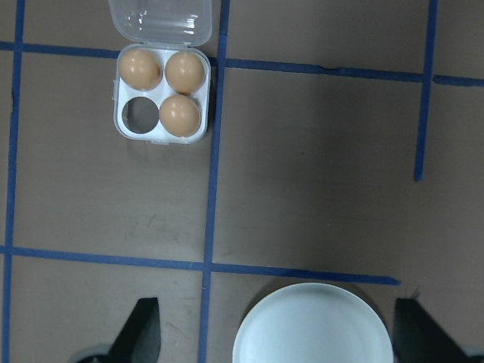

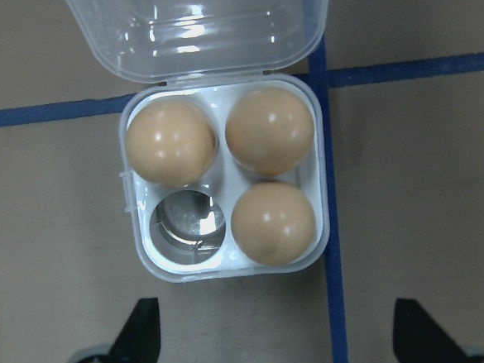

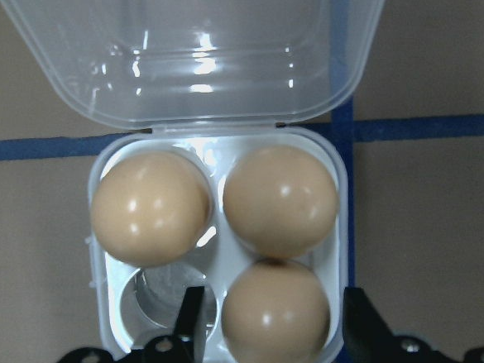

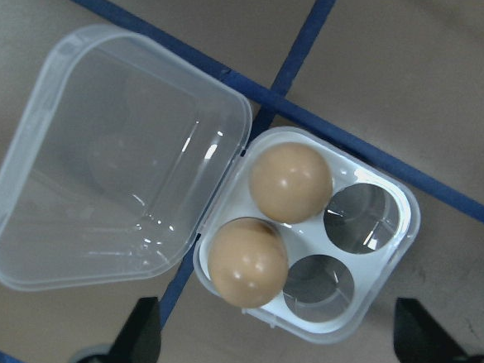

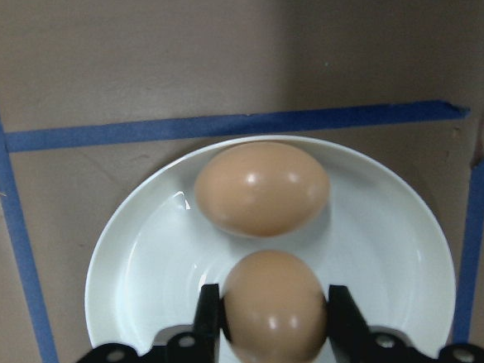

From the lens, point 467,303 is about 213 mm away.
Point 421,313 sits 201 mm from the camera.
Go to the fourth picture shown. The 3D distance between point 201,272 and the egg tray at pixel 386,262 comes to 102 mm.
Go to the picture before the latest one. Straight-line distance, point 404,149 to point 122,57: 175 mm.
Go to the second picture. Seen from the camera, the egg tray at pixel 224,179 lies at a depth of 196 mm.
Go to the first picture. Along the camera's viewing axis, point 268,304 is 443 mm out.
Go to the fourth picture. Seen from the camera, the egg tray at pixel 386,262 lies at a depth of 212 mm.
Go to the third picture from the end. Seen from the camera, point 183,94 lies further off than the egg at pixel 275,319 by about 43 mm.
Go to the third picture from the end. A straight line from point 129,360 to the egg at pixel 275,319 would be 52 mm long.
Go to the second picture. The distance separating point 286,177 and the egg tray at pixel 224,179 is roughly 32 mm.
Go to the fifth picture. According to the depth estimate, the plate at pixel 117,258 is 194 mm from the camera.
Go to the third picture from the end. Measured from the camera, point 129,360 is 102 mm away.
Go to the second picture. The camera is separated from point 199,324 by 239 mm.
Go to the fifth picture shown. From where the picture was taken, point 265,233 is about 168 mm away.
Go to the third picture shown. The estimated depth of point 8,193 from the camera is 184 mm.
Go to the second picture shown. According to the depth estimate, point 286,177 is 196 mm from the camera.
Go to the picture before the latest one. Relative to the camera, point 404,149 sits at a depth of 230 mm.
